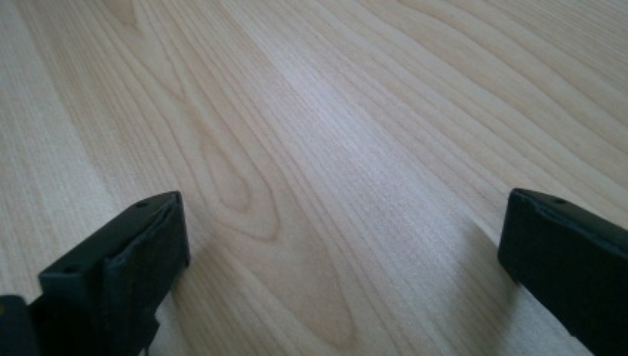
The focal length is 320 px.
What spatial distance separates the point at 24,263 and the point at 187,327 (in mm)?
54

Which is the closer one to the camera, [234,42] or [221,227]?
[221,227]

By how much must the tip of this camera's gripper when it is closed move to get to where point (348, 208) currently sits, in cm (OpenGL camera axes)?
(0.2, -0.3, 1.0)

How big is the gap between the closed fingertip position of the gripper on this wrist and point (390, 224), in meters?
0.021

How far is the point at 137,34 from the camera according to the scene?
14.0cm

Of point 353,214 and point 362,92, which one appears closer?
point 353,214

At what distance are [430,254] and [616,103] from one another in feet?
0.326

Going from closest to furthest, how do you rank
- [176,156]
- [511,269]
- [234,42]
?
1. [511,269]
2. [176,156]
3. [234,42]

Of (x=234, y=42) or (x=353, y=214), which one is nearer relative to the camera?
(x=353, y=214)

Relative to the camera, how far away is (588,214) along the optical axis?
6.8cm

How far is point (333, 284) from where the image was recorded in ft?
0.302

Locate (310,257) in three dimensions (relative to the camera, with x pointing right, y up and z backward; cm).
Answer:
(-0.1, -2.4, -9.6)

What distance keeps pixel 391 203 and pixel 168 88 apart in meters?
0.096

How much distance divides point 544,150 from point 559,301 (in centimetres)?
6.4

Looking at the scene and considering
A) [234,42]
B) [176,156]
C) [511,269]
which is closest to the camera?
[511,269]

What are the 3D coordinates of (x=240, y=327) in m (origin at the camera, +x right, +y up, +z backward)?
(-0.020, -0.041, -0.087)

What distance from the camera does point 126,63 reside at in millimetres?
132

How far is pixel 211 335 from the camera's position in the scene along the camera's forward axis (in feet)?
0.282

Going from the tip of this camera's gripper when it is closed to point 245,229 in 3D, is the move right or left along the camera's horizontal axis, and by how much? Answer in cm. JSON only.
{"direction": "left", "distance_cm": 3.0}

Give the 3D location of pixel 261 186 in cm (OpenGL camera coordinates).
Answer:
(-1.7, -0.3, -10.6)

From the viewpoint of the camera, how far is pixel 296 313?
0.291 ft

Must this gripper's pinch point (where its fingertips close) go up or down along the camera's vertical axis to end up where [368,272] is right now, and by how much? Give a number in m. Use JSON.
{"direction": "down", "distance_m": 0.021}

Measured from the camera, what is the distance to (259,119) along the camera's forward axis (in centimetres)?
11.9

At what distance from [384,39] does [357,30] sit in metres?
0.012

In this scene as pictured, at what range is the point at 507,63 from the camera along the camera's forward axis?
13.2 cm

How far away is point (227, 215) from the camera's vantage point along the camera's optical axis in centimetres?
10.2

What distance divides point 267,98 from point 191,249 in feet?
0.201
